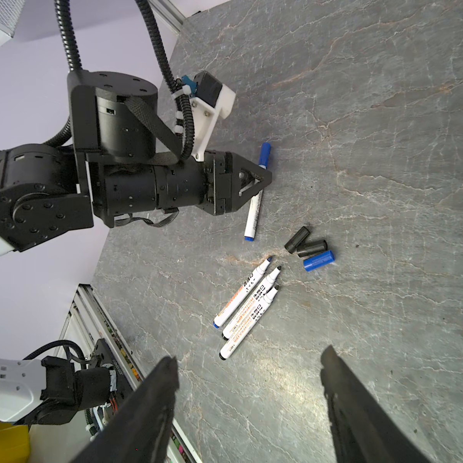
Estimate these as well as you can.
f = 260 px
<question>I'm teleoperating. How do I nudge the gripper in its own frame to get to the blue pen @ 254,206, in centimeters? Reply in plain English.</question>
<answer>The fingertips will meet the blue pen @ 254,206 after a gripper-frame move of 1.1 centimeters to the right, 6.0 centimeters down and 27.8 centimeters forward.</answer>
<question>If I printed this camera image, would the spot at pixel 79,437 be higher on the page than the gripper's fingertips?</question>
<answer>No.</answer>
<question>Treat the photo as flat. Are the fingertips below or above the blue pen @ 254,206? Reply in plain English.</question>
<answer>The fingertips appear below the blue pen @ 254,206 in the photo.</answer>
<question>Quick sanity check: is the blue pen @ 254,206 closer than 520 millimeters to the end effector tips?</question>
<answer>Yes.</answer>
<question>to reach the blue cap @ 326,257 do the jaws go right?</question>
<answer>Yes.</answer>
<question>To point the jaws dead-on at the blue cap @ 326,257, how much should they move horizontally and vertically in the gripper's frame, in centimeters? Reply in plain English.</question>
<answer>To center the blue cap @ 326,257 on the tool axis, the gripper moves 8.8 centimeters to the right and 7.5 centimeters down.</answer>
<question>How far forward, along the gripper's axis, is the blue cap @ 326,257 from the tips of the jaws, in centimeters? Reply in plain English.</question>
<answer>Counting only the direction the gripper points, the blue cap @ 326,257 is ahead of the jaw tips by 17.9 centimeters.</answer>
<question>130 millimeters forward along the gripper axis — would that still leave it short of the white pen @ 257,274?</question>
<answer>Yes.</answer>
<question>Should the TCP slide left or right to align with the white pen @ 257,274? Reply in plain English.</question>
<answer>To bring the tool in line with the white pen @ 257,274, nudge it right.</answer>
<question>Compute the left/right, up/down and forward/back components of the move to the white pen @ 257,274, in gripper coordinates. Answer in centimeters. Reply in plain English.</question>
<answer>In the gripper frame, the offset from the fingertips to the white pen @ 257,274 is 1.3 centimeters to the right, 12.4 centimeters down and 21.6 centimeters forward.</answer>
